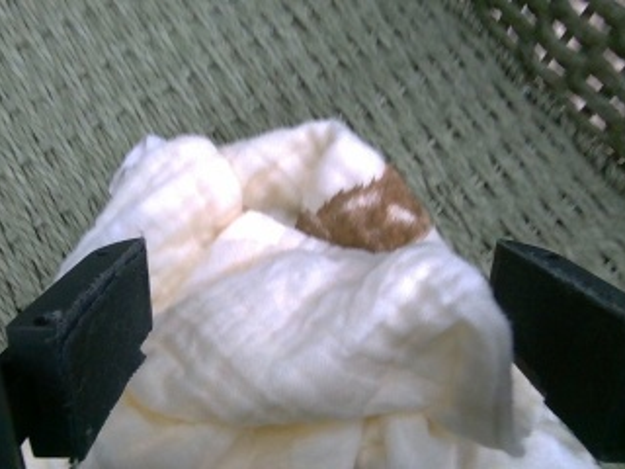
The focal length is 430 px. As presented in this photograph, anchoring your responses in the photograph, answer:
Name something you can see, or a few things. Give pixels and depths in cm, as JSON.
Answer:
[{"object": "crumpled cream cloth", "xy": [297, 323], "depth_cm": 9.2}, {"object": "basket wall", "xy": [610, 88], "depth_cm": 14.7}]

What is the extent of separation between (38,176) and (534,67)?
195mm

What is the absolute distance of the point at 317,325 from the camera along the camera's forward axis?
0.089 metres

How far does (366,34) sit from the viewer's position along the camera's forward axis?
17.6 cm

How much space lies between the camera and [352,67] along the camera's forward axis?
0.172m

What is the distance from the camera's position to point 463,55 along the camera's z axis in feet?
0.573

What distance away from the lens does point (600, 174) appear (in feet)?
0.541

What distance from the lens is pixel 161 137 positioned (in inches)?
6.39

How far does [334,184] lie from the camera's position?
0.417ft

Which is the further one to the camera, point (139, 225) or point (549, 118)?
point (549, 118)

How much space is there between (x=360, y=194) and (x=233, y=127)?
67 mm

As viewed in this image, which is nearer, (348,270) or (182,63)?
(348,270)

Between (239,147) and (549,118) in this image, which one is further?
(549,118)

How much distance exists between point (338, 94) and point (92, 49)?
0.343 ft

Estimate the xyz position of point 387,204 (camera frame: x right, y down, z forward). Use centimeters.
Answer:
(2.2, -0.9, 12.6)

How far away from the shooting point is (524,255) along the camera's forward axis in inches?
3.46

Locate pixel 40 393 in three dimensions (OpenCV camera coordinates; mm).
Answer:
(-41, 24, 60)

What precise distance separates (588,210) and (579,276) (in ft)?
0.325
